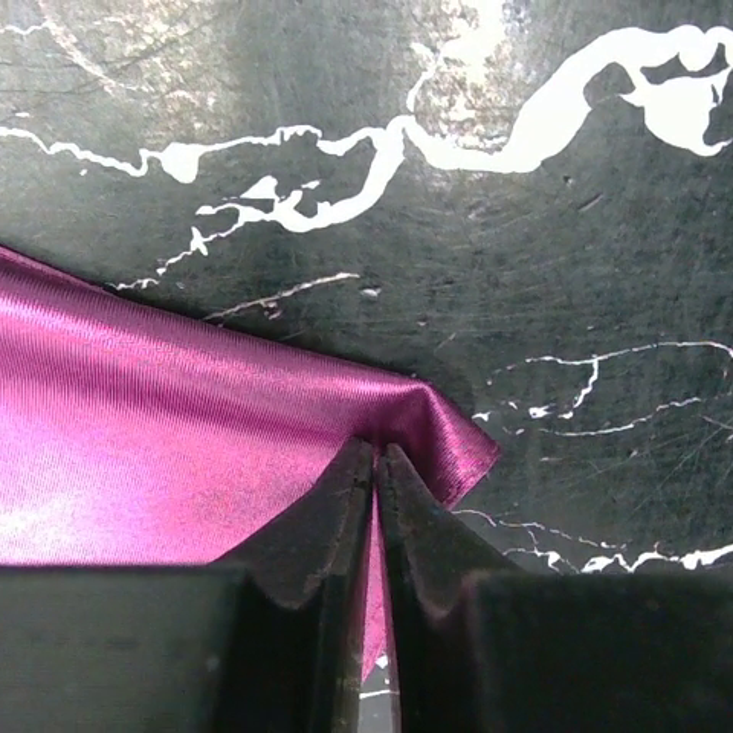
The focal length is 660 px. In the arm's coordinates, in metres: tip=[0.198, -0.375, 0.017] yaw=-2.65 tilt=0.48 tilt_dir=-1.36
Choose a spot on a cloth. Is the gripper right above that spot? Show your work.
Cloth: pixel (0, 419)
Spot straight below the gripper: (370, 446)
Gap right in the picture: about -0.077 m
Gap up in the picture: about 0.014 m
Picture right, in the arm's axes = (cos(yaw), sin(yaw)) = (cos(-2.65), sin(-2.65)) = (-0.882, -0.472)
Picture up, in the arm's axes = (-sin(yaw), cos(yaw)) = (0.472, -0.882)
Move = gap right * picture right + gap up * picture up = -0.077 * (-0.882, -0.472) + 0.014 * (0.472, -0.882) = (0.075, 0.024) m
Goal = tip + move = (0.198, -0.375) + (0.075, 0.024) = (0.273, -0.351) m
Distance to move = sqrt(0.075^2 + 0.024^2) = 0.079 m
Lined up (within 0.02 m)? 0.079 >= 0.02, so no
